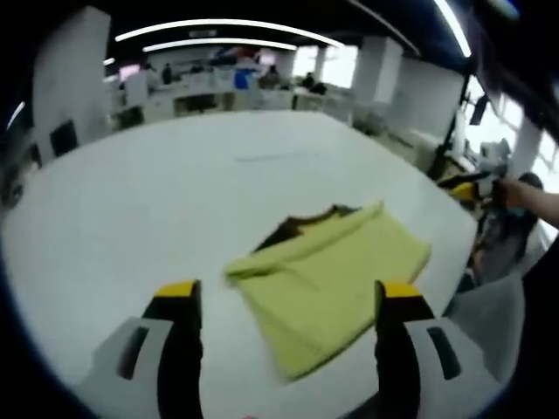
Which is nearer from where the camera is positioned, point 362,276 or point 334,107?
point 362,276

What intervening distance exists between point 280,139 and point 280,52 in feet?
20.43

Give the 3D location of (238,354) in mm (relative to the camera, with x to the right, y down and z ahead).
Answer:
(-56, 174, 157)

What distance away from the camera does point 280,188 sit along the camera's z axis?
0.42 metres

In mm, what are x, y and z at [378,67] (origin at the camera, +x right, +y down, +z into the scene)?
(2010, -2991, 2878)

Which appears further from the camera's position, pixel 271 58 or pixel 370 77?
pixel 271 58

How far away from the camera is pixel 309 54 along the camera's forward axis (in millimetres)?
4579

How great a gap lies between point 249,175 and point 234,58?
6.33m

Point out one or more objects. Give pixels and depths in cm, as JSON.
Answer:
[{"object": "white table", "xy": [131, 201], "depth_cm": 31.0}, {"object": "yellow garment", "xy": [332, 271], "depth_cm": 26.6}, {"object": "faint strip", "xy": [269, 157], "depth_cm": 53.3}]

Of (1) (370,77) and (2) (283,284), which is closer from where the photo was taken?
(2) (283,284)

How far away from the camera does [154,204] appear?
1.042 ft

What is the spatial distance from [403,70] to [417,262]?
5.35m

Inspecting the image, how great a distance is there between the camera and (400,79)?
10.986 feet

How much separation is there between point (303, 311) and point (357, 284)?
0.10 metres

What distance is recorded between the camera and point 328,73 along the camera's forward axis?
14.667 feet

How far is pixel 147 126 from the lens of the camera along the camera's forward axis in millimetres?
699

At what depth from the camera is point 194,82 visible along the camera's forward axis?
164.9 centimetres

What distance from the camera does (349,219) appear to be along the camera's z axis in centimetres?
35.8
